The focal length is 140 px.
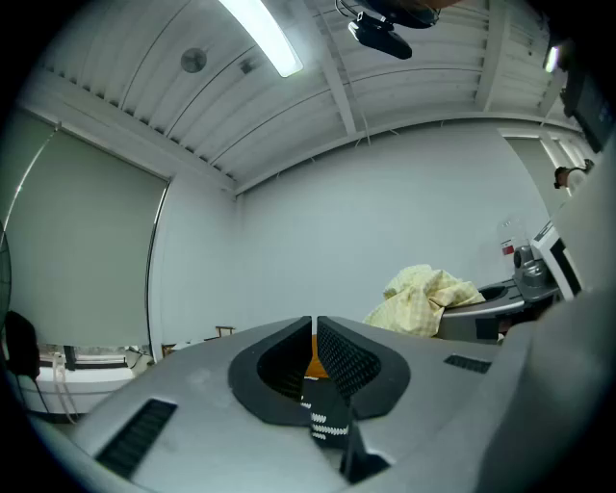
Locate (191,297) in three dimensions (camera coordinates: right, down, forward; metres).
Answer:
(-1.263, 0.548, 1.247)

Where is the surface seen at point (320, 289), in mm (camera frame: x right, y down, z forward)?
(100, 422, 1365)

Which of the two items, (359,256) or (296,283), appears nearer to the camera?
(359,256)

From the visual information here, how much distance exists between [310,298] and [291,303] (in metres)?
0.23

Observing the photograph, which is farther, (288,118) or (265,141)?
(265,141)

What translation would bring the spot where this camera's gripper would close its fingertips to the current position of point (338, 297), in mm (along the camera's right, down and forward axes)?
(256, 420, 1172)

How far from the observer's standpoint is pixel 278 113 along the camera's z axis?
1.19 m

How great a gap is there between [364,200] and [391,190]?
295 mm

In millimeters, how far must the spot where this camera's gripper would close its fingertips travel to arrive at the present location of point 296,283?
1413

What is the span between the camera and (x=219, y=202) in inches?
72.40

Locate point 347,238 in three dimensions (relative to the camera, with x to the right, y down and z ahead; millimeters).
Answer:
(368, -72, 1367)

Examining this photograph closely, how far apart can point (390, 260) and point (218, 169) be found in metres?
2.44

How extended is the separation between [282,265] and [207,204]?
1293mm

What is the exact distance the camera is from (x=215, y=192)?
5.850ft

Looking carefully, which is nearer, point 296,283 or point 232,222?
point 296,283

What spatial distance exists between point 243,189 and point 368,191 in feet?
5.71

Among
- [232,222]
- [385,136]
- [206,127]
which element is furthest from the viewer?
[232,222]

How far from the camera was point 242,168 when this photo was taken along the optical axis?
1855 mm

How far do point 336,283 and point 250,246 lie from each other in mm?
1217

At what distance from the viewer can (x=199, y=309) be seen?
1296 millimetres

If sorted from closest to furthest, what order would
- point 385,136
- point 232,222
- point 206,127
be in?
point 206,127 → point 385,136 → point 232,222

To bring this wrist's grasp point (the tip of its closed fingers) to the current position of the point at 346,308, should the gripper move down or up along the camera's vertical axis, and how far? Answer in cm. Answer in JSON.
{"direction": "down", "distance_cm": 51.5}

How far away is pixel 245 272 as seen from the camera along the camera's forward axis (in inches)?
70.23

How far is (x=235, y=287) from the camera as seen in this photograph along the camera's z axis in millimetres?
1797

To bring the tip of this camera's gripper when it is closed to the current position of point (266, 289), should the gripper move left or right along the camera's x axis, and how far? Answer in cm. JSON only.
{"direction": "left", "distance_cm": 51.0}

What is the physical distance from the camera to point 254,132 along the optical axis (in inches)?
53.70

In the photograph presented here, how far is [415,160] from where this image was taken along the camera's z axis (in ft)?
4.00
